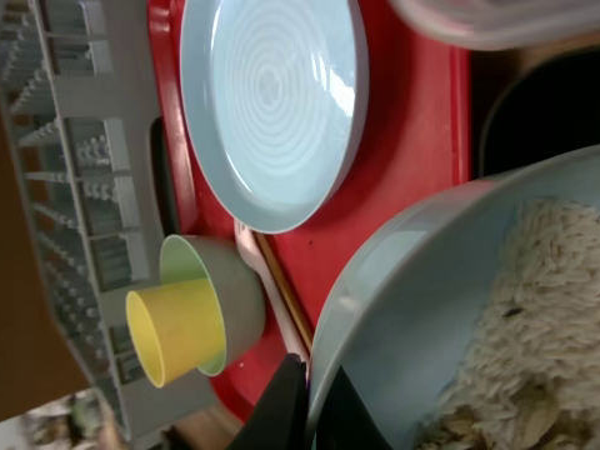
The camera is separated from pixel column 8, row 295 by eight hundred thirteen millimetres.
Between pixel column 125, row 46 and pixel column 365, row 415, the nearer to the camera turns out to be pixel column 365, row 415.
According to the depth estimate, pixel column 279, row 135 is two hundred sixty-two millimetres from the camera.
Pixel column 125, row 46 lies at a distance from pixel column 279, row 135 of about one hundred ninety-one millimetres.
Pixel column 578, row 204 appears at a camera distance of one hundred two millimetres.
